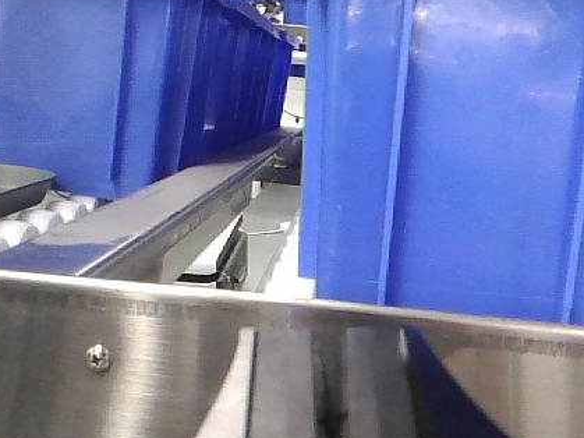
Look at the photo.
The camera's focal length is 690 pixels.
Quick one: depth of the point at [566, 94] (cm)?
22.6 cm.
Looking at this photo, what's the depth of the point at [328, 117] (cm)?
25.9 cm.
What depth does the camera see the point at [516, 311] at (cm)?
25.3 cm.
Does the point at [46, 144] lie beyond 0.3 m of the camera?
Yes.
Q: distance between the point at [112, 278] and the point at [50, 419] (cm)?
5.9 cm.
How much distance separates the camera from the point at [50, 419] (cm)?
24.6 cm.
